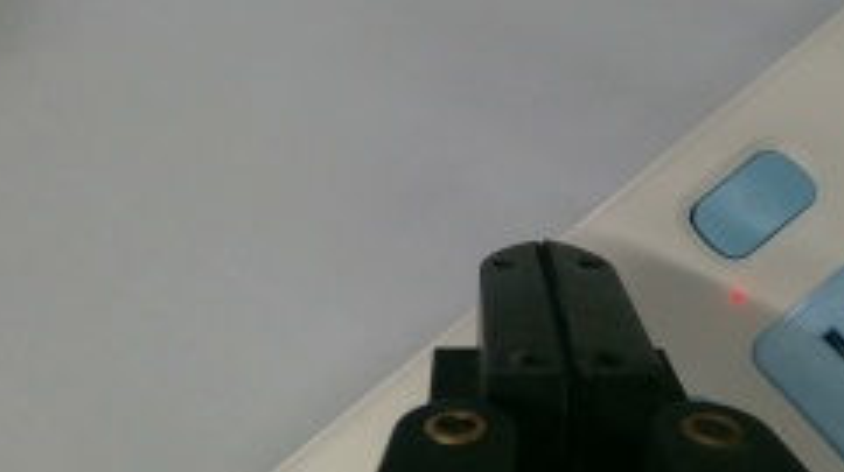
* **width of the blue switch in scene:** 1 cm.
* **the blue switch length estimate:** 2 cm.
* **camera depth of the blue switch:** 12 cm.
